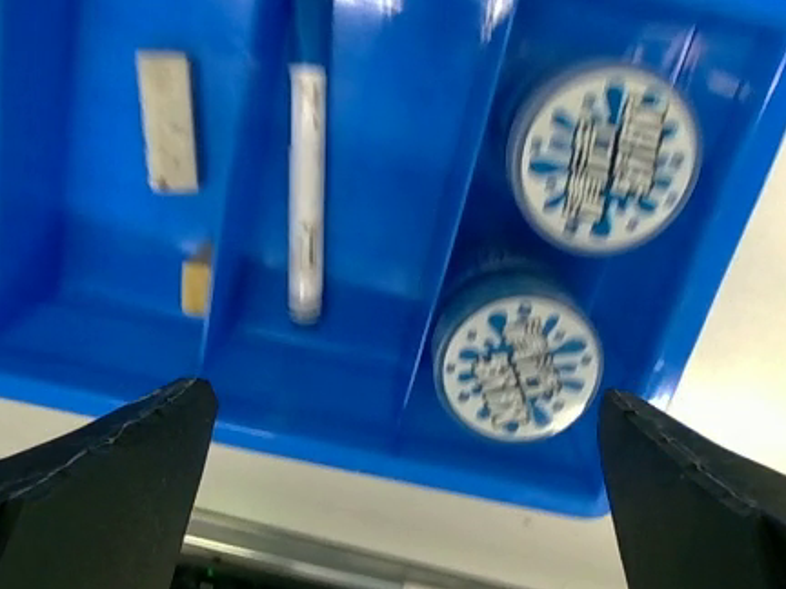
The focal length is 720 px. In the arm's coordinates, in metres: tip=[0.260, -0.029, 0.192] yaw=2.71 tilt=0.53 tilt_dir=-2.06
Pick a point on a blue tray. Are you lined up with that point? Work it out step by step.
Blue tray: at (15, 249)
Going straight down, the gripper lands at: (404, 216)
Error right in the image ≈ -0.153 m
Error up in the image ≈ -0.004 m
Image right, in the arm's axes = (cos(yaw), sin(yaw)) = (cos(2.71), sin(2.71)) = (-0.908, 0.418)
Image up, in the arm's axes = (-sin(yaw), cos(yaw)) = (-0.418, -0.908)
Move = error right × image right + error up × image up = -0.153 × (-0.908, 0.418) + (-0.004) × (-0.418, -0.908) = (0.141, -0.060) m
Goal = tip + move = (0.260, -0.029) + (0.141, -0.060) = (0.401, -0.089) m
Distance to move = √(0.141² + (-0.060)²) = 0.153 m
Lined up (within 0.02 m)? 0.153 ≥ 0.02, so no
